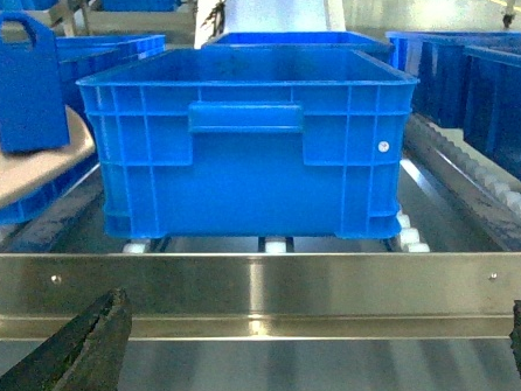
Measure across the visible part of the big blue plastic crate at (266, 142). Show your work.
Physical size ≈ 29.6 cm
Endpoints: (97, 142), (401, 142)
Size in pixels = 401 − 97 = 304 px
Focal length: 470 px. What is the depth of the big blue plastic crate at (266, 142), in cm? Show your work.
Depth = focal length × physical size ÷ size in pixels = 470 × 29.6 ÷ 304 = 45.8 cm
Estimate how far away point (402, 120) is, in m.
0.449
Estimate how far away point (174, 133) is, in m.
0.447
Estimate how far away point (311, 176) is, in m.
0.470
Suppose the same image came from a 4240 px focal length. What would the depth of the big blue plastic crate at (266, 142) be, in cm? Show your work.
Depth = focal length × physical size ÷ size in pixels = 4240 × 29.6 ÷ 304 = 412.8 cm
